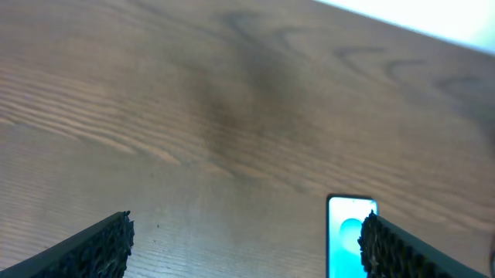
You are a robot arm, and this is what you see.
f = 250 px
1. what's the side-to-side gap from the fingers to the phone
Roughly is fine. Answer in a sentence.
The left/right gap between the gripper fingers and the phone measures 14 cm to the right.
